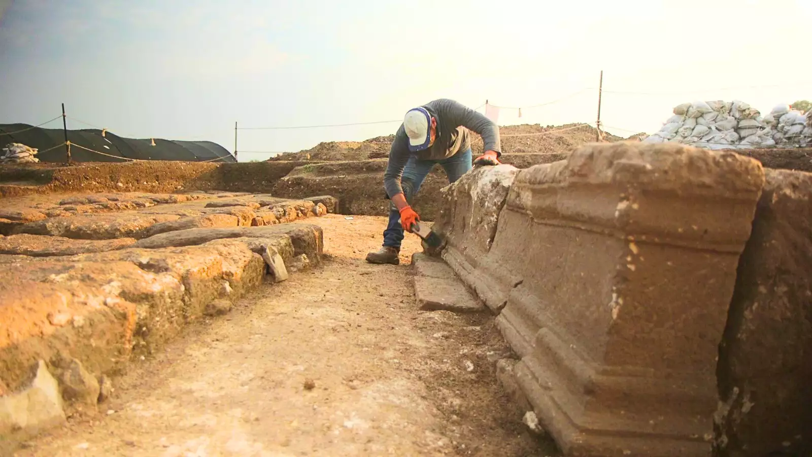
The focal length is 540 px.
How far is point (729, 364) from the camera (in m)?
1.598
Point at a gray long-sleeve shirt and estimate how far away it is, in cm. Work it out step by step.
Pixel: (443, 140)
Opposite edges: (383, 175), (484, 116)
Apparent size = √((484 - 383)² + (175 - 116)²) = 117 px
Real size ≈ 81.5 cm
Distance = focal length · real size / apparent size = 540 · 81.5 / 117 = 376.2 cm
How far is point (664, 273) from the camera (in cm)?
156.8
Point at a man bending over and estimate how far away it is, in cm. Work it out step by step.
Pixel: (423, 154)
Opposite edges: (366, 259), (465, 106)
Apparent size = √((465 - 366)² + (259 - 106)²) = 182 px
Real size ≈ 127.9 cm
Distance = focal length · real size / apparent size = 540 · 127.9 / 182 = 379.5 cm
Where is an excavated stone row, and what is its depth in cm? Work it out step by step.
Pixel: (178, 217)
Opposite edges: (14, 232), (334, 205)
Apparent size = √((334 - 14)² + (232 - 205)²) = 321 px
Real size ≈ 243.2 cm
Distance = focal length · real size / apparent size = 540 · 243.2 / 321 = 409.1 cm
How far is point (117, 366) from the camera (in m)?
1.872
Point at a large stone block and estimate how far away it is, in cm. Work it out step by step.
Pixel: (476, 228)
Opposite edges: (476, 168), (491, 308)
Apparent size = √((491 - 476)² + (308 - 168)²) = 141 px
Real size ≈ 79.5 cm
Distance = focal length · real size / apparent size = 540 · 79.5 / 141 = 304.5 cm
